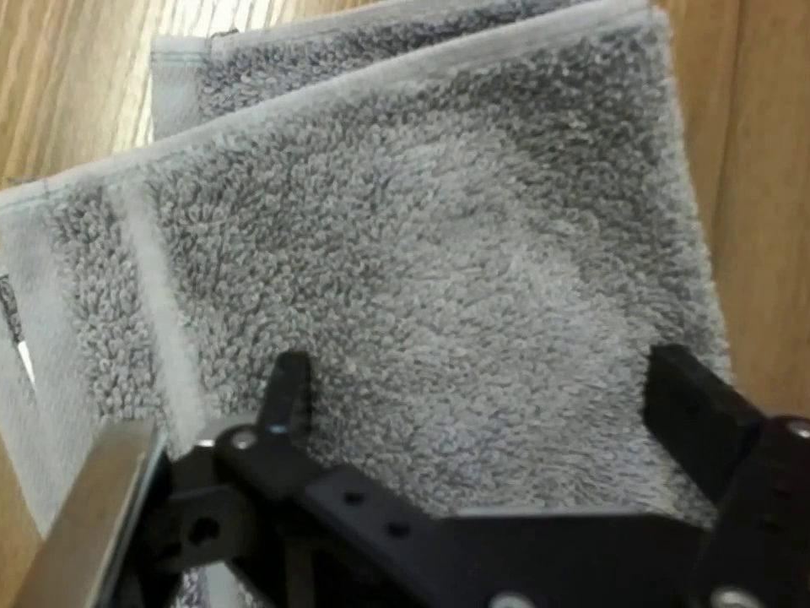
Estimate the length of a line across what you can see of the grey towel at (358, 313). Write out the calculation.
Actual span ≈ 16.2 cm
Edges: (111, 359), (704, 250)
Apparent span = √((704 − 111)² + (359 − 250)²) = 603 px
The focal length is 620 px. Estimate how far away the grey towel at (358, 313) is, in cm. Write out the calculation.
Distance = focal length × actual span / apparent span = 620 × 16.2 / 603 = 16.7 cm
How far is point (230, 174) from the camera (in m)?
0.17
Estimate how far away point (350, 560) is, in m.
0.09
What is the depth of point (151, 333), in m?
0.17
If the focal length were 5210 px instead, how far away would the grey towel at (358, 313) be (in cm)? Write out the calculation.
Distance = focal length × actual span / apparent span = 5210 × 16.2 / 603 = 140.0 cm
